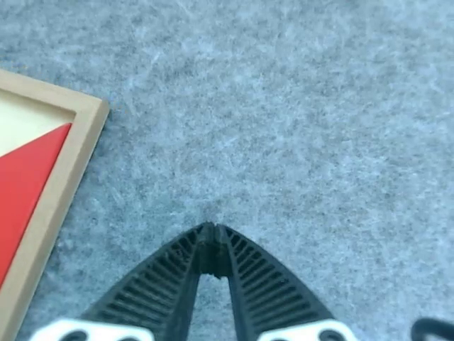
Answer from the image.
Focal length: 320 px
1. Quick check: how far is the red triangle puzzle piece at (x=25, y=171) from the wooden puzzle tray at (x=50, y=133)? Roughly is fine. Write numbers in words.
Two centimetres.
